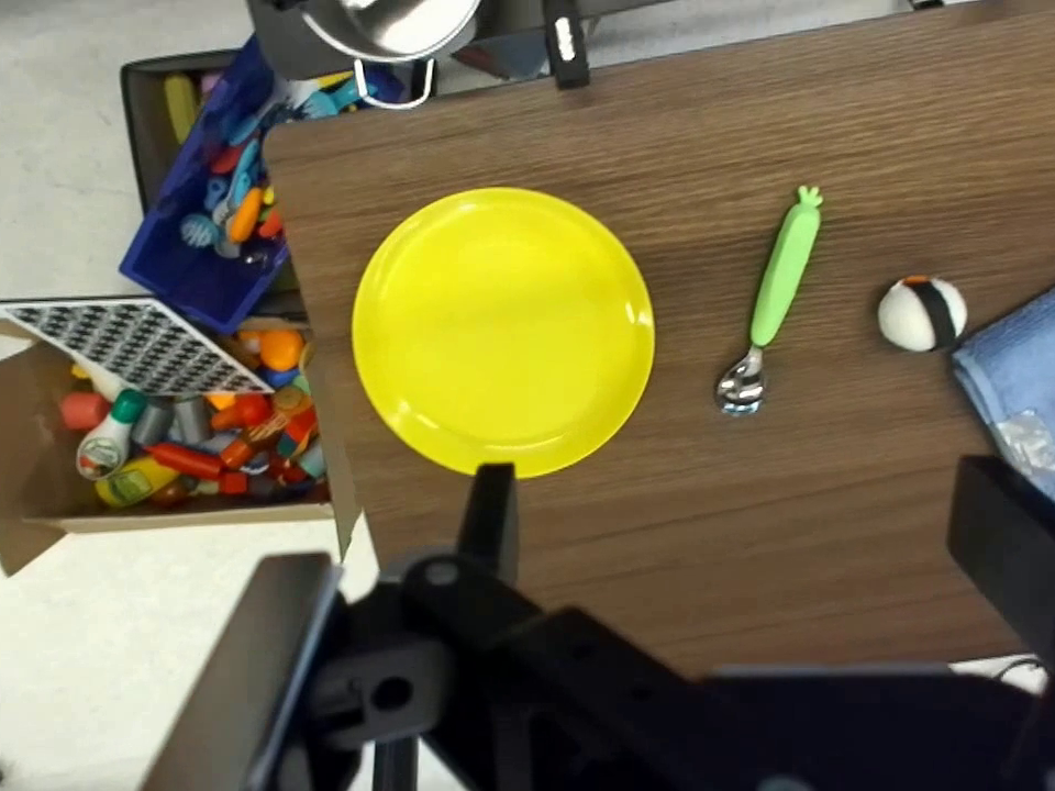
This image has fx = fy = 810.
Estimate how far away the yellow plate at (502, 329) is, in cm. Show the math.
True size ≈ 18.8 cm
Edges: (352, 332), (654, 332)
Apparent size = 654 - 352 = 302 px
Depth = focal length * true size / apparent size = 810 * 18.8 / 302 = 50.4 cm
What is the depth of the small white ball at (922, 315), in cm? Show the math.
True size ≈ 4.6 cm
Edges: (922, 276), (922, 352)
Apparent size = 352 - 276 = 76 px
Depth = focal length * true size / apparent size = 810 * 4.6 / 76 = 49.0 cm
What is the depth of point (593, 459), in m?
0.541
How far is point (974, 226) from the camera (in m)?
0.487
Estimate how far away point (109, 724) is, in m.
1.549
